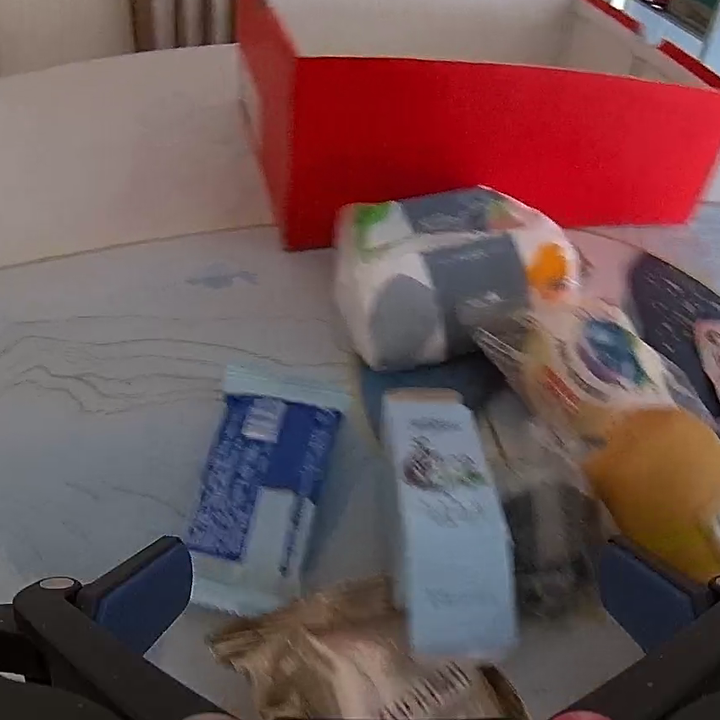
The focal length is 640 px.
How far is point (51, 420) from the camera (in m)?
0.24
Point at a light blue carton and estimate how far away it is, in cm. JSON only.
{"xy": [456, 585], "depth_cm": 17.5}
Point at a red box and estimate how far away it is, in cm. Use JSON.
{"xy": [386, 80], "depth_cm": 26.6}
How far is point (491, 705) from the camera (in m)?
0.16
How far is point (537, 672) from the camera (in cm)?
20.6
